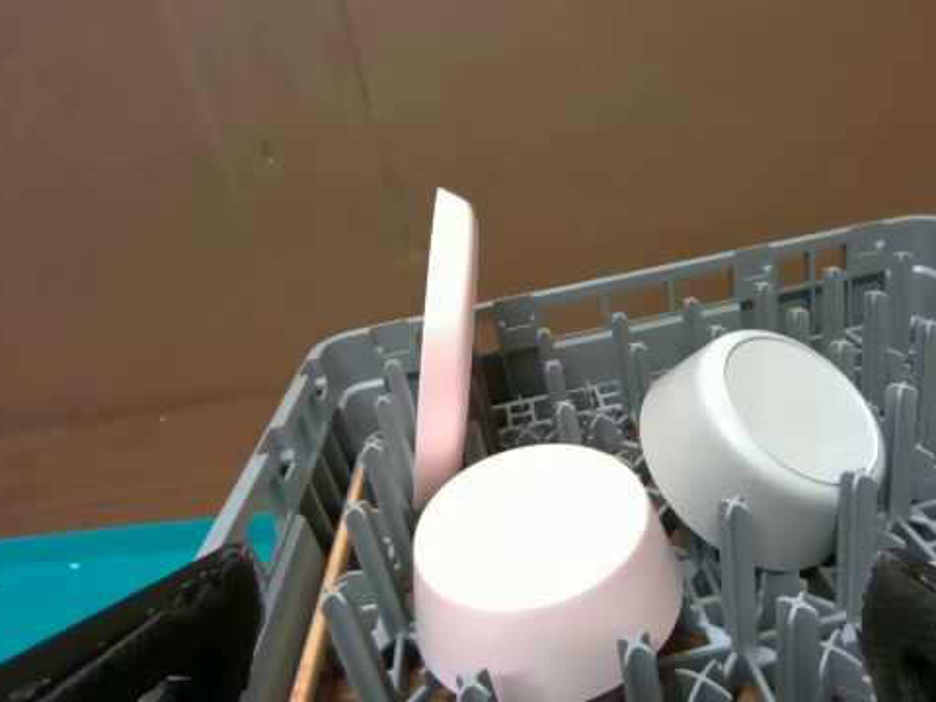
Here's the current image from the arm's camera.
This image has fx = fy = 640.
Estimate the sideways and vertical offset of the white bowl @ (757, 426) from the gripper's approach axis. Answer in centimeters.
The in-plane displacement from the gripper axis to the white bowl @ (757, 426) amounts to 8.2 cm to the right and 6.9 cm down.

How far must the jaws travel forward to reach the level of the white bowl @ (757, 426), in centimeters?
Around 15.7 cm to go.

